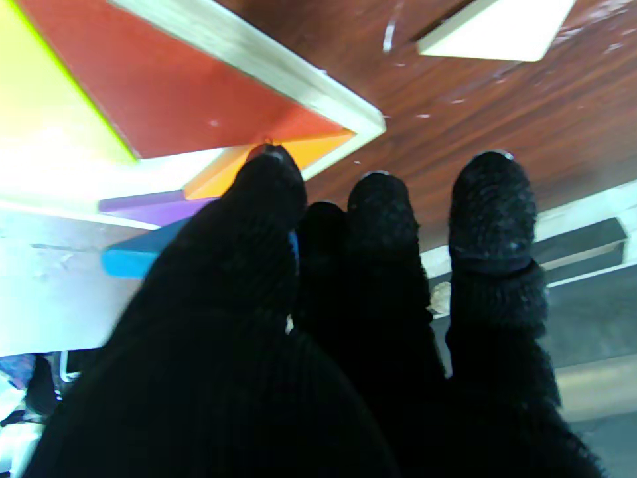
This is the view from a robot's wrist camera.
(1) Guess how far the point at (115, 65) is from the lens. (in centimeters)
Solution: about 11.2 centimeters
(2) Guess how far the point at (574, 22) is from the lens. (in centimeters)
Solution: about 13.9 centimeters
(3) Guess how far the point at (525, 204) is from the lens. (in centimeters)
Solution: about 9.2 centimeters
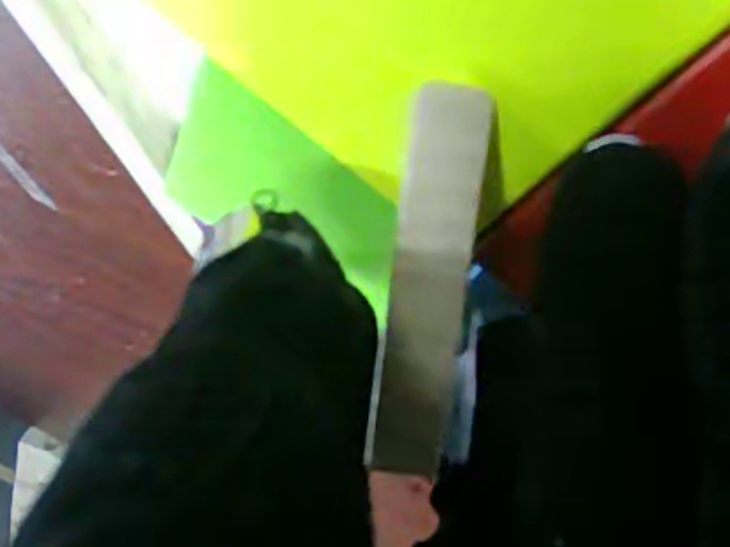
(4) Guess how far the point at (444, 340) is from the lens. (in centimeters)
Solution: about 13.2 centimeters
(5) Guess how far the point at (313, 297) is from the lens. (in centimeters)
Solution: about 11.7 centimeters
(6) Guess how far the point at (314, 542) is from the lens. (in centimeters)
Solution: about 9.4 centimeters
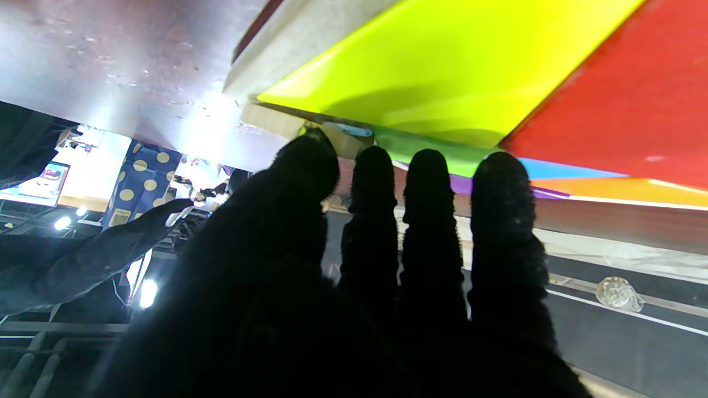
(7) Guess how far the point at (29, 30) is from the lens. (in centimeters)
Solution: about 11.6 centimeters
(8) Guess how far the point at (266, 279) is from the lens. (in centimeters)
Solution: about 6.2 centimeters
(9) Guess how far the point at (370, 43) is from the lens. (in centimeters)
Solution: about 6.8 centimeters
